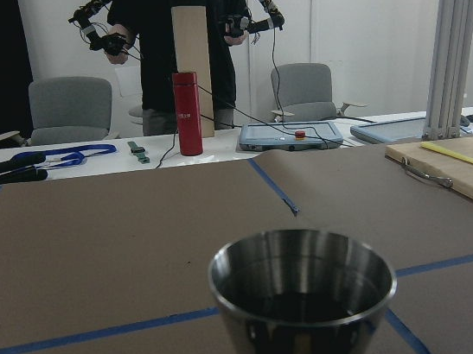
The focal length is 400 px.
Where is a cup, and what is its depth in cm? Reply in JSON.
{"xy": [303, 296], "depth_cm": 20.5}
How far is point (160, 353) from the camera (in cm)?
29.1
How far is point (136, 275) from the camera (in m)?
0.387
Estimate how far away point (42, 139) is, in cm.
199.4
